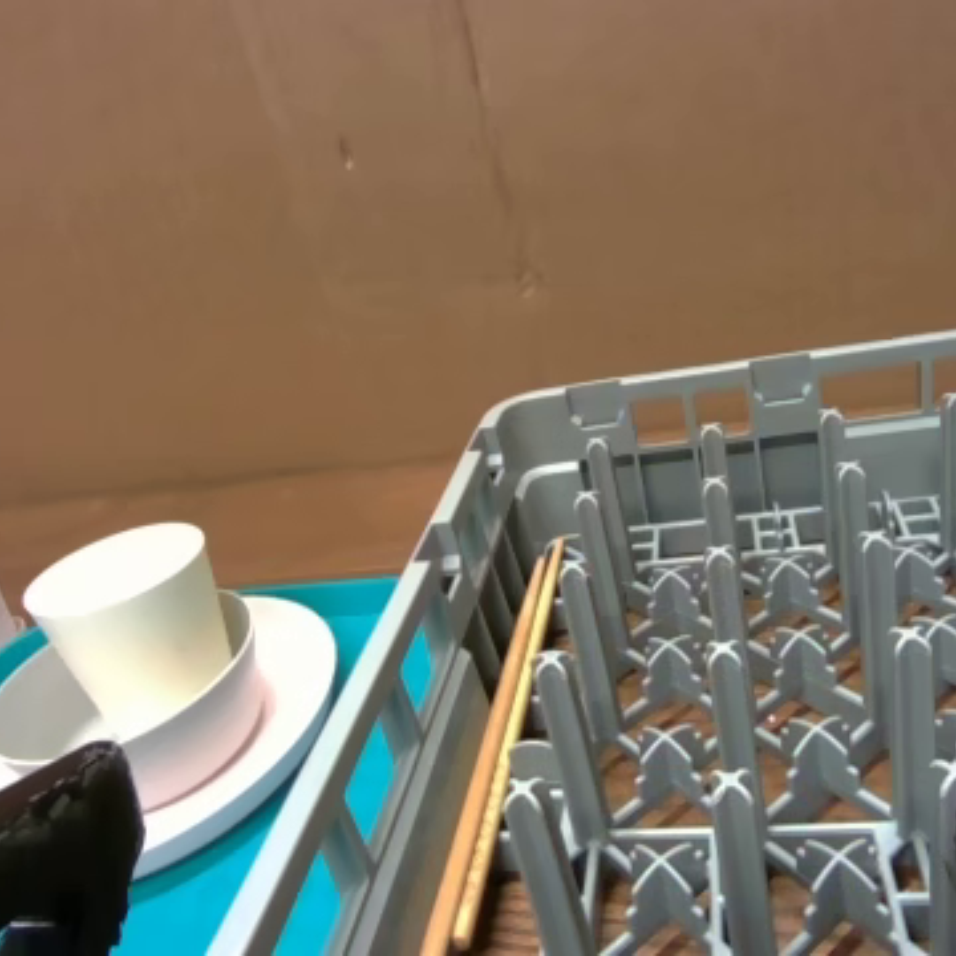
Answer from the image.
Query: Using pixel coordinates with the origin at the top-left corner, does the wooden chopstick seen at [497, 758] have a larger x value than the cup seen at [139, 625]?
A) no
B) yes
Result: B) yes
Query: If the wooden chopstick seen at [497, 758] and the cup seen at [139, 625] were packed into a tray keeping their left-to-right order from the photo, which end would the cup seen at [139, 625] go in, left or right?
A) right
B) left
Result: B) left
